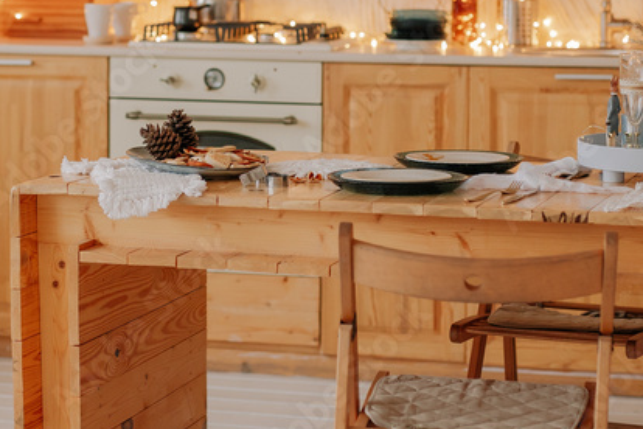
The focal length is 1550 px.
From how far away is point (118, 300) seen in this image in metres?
3.05

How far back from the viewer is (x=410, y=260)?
2.45 meters

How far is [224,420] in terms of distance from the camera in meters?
4.13

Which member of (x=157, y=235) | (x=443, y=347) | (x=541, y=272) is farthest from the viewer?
(x=443, y=347)

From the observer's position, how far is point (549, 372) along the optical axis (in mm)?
4533

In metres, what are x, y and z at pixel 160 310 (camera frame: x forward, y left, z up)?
(3.25, 0.34, -0.20)

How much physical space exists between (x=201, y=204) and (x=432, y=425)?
1.91 ft

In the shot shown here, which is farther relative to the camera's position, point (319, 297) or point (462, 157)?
point (319, 297)

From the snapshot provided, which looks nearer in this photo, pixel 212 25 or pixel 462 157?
pixel 462 157

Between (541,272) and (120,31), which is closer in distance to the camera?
(541,272)

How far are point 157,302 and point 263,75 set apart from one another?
1404mm

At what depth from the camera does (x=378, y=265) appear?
2.48 metres

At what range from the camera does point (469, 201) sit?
2.73m

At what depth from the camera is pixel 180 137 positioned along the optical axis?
9.69 feet

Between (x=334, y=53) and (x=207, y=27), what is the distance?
0.48m

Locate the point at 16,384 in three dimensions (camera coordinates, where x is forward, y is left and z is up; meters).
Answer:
(2.95, 0.58, -0.32)

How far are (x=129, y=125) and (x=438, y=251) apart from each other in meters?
2.01

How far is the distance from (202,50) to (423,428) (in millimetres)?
2187

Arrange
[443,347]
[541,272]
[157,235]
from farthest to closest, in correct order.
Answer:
[443,347] → [157,235] → [541,272]

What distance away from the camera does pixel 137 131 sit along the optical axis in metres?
4.60

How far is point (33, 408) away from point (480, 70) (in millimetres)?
1893

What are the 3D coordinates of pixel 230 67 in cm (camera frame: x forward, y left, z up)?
(451, 26, 43)

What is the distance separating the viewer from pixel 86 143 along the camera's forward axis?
465 centimetres
